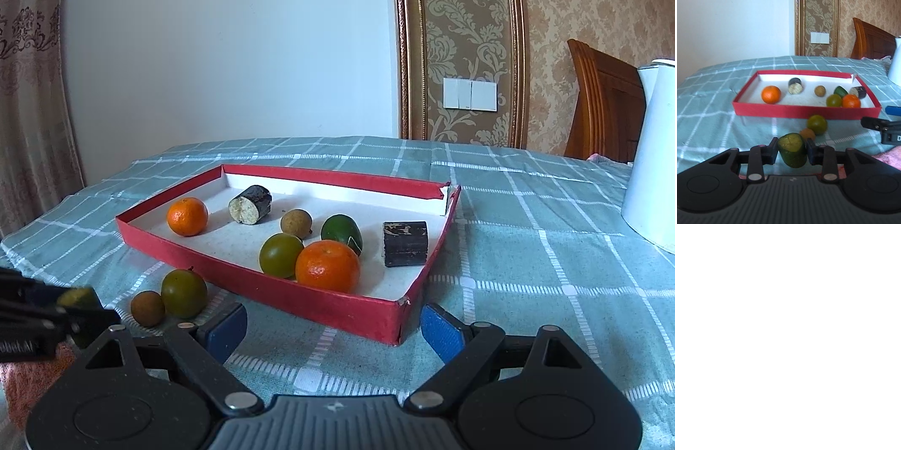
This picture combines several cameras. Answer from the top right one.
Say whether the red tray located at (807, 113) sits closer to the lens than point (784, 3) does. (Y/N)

Y.

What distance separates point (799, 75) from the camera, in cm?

38.5 centimeters.

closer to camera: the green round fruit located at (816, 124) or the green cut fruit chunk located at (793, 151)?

The green cut fruit chunk, it seems.

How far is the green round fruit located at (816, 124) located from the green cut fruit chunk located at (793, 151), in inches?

3.4 inches

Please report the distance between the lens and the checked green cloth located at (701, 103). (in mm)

303 millimeters or so.

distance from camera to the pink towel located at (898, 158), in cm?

Somewhere near 14.1 centimeters.

